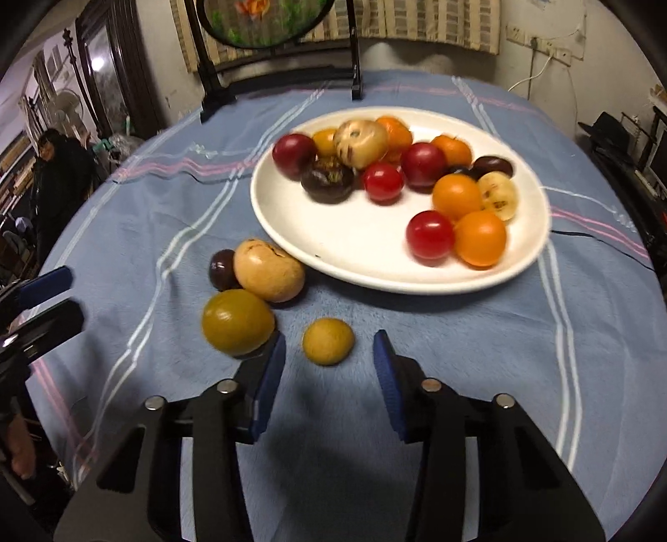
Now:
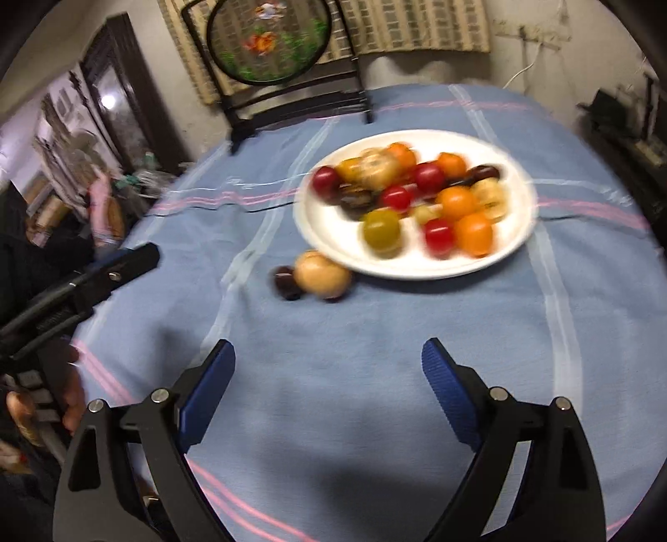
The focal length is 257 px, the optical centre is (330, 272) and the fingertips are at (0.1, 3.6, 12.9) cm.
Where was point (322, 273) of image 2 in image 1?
[269, 269]
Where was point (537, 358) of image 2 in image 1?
[541, 404]
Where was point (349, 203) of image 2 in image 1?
[320, 179]
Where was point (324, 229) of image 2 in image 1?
[283, 210]
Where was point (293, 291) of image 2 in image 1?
[230, 287]
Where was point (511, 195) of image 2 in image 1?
[523, 196]
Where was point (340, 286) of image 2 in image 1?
[292, 287]
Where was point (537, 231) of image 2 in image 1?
[550, 246]
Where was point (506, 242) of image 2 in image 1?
[518, 255]
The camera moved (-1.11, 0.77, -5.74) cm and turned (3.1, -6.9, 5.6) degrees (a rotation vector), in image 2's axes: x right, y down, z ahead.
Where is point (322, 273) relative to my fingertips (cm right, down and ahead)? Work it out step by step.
Same point in image 1: (269, 269)
Lens distortion: too large to triangulate
Depth by eye ≈ 19.7 cm
Right of the camera = (x − centre x) × depth ÷ focal length = (322 − 330) × 19.7 ÷ 257 = -0.6 cm
Down from the camera = (y − centre y) × depth ÷ focal length = (273 − 272) × 19.7 ÷ 257 = 0.1 cm
Offset = (right, down, depth) − fingertips = (-0.6, 0.1, 19.7) − (0.1, 3.6, 12.9) = (-0.7, -3.5, 6.8) cm
If I closed now, would that point be between the fingertips? no
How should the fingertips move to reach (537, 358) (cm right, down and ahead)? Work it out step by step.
Same point in image 1: (541, 404)
Lens distortion: too large to triangulate
Depth by eye ≈ 13.2 cm
Right of the camera ≈ 14.9 cm
Down from the camera ≈ 6.2 cm
Offset = (right, down, depth) − fingertips = (14.9, 6.2, 13.2) − (0.1, 3.6, 12.9) = (14.8, 2.6, 0.3) cm
If I closed now, would that point be between the fingertips? no
